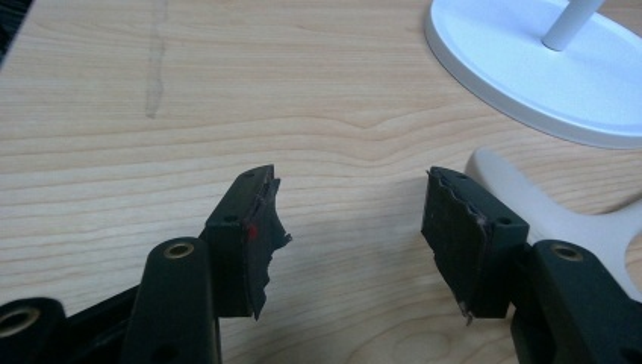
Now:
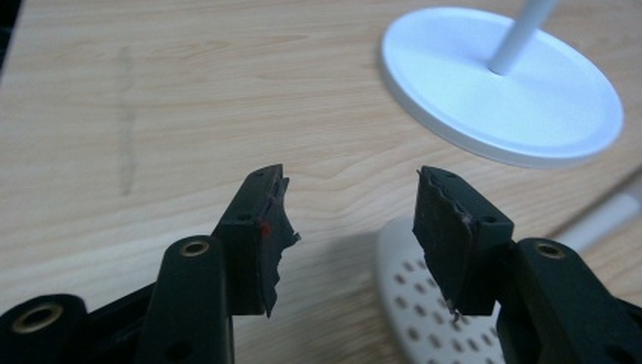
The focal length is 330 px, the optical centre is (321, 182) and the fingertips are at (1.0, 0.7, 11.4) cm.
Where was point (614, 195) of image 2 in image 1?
out of view
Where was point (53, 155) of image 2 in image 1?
[79, 72]
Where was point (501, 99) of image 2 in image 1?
[556, 73]
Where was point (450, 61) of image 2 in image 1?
[501, 33]
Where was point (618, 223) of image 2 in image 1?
out of view
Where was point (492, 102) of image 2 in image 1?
[546, 75]
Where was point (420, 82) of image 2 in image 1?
[470, 49]
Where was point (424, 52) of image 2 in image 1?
[475, 22]
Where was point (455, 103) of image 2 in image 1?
[506, 73]
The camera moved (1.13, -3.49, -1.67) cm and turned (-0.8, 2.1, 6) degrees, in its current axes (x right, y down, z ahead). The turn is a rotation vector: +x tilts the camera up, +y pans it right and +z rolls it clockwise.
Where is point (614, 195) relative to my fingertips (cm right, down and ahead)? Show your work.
In image 1: out of view, so can't triangulate
Depth ≈ 23.3 cm
Right of the camera ≈ 20.9 cm
Down from the camera ≈ 0.9 cm
Offset = (right, down, depth) - fingertips = (20.9, 0.9, 23.3) - (1.0, 0.7, 11.4) = (19.9, 0.2, 11.9) cm
If I closed now, would that point be between the fingertips? no
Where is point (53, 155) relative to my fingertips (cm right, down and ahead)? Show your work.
In image 1: (79, 72)
Lens distortion: small
With the camera's turn undone = (79, 72) rotated by (0.8, -2.1, -6) degrees = (48, 91)
Shift in y = 91 - 155 = -64 px
Pixels from centre = 91 - 182 = -91 px
Depth = (focal length * move down - pixels from centre * move ahead) / shift = (330 * (-3.49) - (-91) * (-1.67)) / (-64) = (-1151.7 - 151.97) / (-64) = -1303.67 / (-64) = 20.4 cm
Right of the camera ≈ -16.8 cm
Down from the camera ≈ -1.7 cm
Offset = (right, down, depth) - fingertips = (-16.8, -1.7, 20.4) - (1.0, 0.7, 11.4) = (-17.8, -2.4, 9.0) cm
If I closed now, would that point be between the fingertips? no
